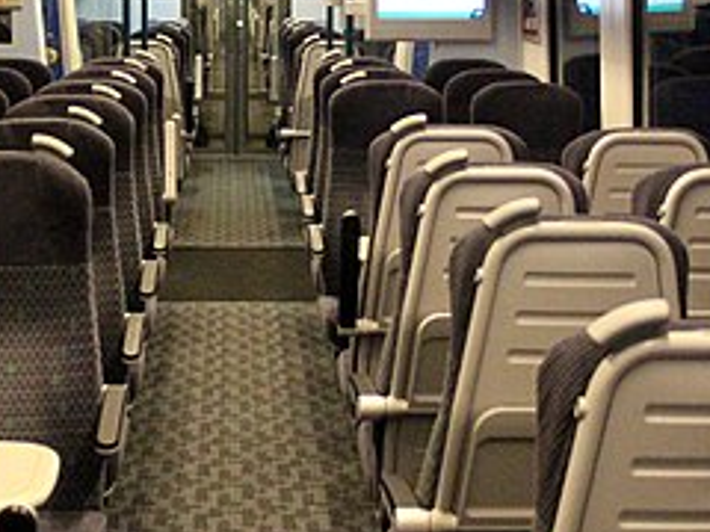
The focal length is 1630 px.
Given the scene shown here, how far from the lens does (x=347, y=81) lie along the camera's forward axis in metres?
10.00

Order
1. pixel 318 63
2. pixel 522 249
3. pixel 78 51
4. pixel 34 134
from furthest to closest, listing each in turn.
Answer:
pixel 78 51
pixel 318 63
pixel 34 134
pixel 522 249

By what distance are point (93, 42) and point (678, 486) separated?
659 inches

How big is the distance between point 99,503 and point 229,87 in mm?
13926

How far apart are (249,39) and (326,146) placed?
986 centimetres

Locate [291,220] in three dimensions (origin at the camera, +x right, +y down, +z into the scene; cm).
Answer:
(-54, -39, 1366)

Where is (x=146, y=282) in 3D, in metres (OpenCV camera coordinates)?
(-0.96, 0.07, 7.43)

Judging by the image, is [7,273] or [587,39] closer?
[7,273]

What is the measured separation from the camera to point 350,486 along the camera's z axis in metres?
6.52

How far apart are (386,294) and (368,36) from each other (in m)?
5.97

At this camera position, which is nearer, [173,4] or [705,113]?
[705,113]

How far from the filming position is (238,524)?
19.8 feet

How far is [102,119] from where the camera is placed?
7202mm

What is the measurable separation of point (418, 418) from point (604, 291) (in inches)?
60.4

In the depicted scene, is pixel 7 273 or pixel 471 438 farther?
pixel 7 273

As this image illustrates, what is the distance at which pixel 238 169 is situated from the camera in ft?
57.0

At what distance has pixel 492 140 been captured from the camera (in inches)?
258

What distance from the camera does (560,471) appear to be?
272 centimetres

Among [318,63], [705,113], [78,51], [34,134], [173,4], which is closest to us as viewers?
[34,134]

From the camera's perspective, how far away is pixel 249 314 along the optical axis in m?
9.73

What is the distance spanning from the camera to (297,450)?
6.98 meters

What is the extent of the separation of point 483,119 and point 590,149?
2142 mm

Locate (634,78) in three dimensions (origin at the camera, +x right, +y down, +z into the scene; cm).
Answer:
(173, -117, 1020)
